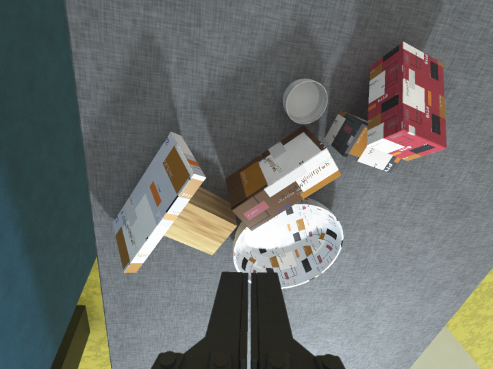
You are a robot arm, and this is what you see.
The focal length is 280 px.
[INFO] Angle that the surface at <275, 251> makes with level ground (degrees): 0
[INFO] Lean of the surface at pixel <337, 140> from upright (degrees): 0
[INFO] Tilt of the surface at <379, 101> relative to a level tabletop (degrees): 90
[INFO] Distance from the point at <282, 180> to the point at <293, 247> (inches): 7
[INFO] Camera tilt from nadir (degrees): 32
